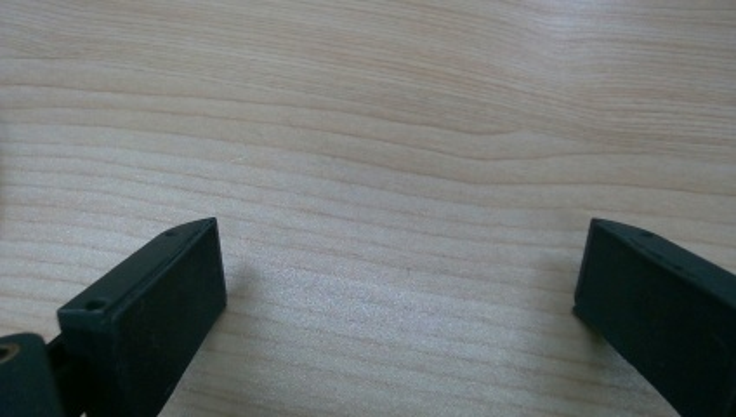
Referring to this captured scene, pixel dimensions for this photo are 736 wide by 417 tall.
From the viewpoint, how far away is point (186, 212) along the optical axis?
108mm

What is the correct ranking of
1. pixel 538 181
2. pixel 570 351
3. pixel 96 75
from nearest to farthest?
pixel 570 351 → pixel 538 181 → pixel 96 75

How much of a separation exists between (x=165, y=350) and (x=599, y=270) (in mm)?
84

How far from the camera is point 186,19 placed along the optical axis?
14.6cm

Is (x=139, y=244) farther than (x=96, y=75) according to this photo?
No

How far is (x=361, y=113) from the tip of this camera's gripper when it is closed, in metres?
0.041

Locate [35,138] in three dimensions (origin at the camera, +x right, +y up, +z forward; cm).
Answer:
(-10.7, 2.2, 12.0)

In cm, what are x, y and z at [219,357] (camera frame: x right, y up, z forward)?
(-3.6, -3.6, 9.1)

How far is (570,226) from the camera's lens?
105 mm

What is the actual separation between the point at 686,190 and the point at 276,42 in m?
0.143

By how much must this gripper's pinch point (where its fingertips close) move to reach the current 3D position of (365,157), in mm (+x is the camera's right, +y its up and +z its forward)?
(-9, 22, 4)

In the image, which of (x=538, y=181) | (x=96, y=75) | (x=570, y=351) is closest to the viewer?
(x=570, y=351)

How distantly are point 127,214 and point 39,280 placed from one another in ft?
0.087

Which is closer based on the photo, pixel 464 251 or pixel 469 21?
pixel 464 251

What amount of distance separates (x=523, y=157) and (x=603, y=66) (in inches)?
2.07

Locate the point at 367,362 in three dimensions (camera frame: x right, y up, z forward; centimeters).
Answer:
(0.0, -3.7, 9.0)

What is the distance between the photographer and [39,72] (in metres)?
0.134

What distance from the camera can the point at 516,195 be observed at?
0.360 ft

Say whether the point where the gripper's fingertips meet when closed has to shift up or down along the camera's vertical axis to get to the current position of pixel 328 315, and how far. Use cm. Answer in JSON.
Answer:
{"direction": "down", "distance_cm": 2.0}

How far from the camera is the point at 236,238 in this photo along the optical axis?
4.12 inches

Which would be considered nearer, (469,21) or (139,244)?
(139,244)

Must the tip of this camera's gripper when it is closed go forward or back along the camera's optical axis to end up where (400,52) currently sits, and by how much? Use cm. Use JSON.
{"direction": "forward", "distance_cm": 2.4}

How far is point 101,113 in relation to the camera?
4.91 inches

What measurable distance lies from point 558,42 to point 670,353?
11.6 centimetres

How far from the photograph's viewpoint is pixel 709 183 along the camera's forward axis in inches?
4.38

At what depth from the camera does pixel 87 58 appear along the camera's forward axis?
137 millimetres

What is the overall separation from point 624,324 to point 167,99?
14.3cm
